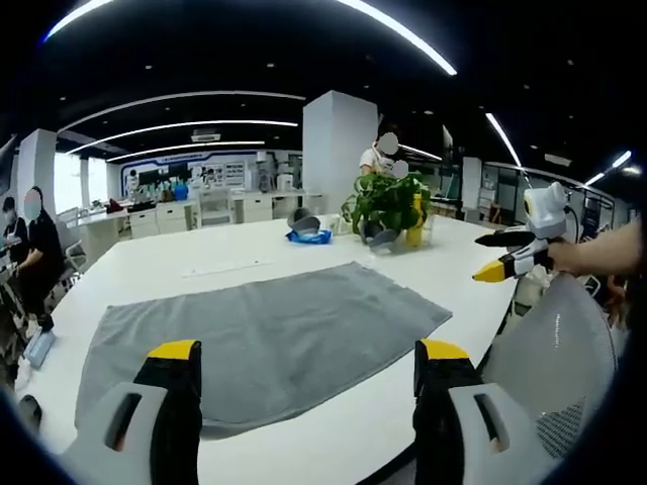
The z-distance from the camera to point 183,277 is 50.7 cm.
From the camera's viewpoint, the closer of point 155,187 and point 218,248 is point 218,248.
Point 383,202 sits 77.0 cm from the camera.
